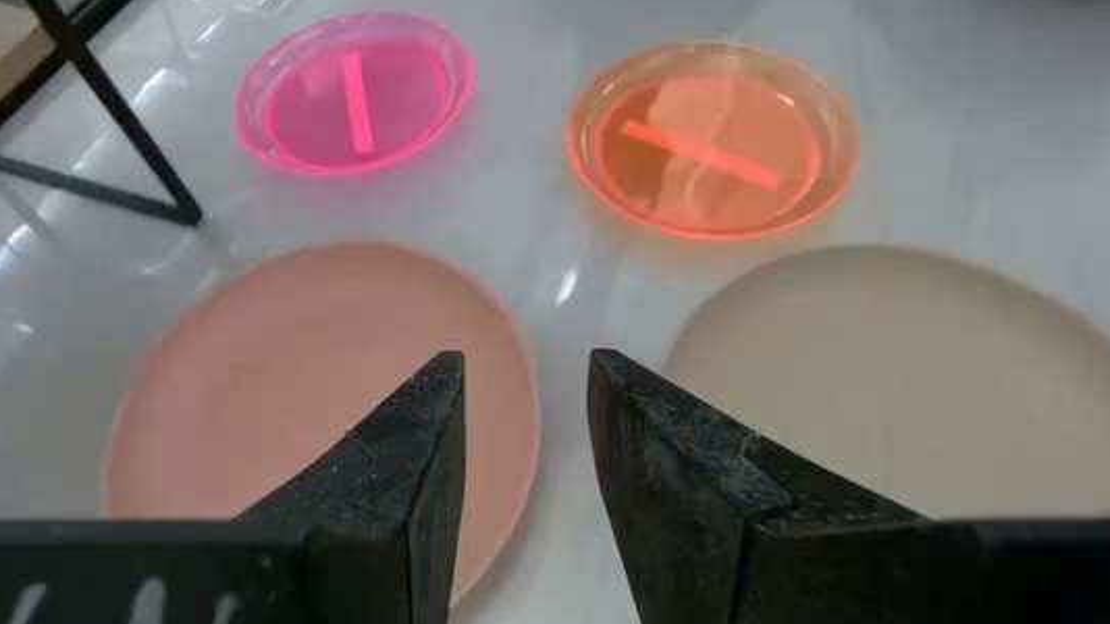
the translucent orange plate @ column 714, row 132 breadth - 16 centimetres
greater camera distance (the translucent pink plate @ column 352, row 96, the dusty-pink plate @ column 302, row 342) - the translucent pink plate
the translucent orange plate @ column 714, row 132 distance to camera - 40 centimetres
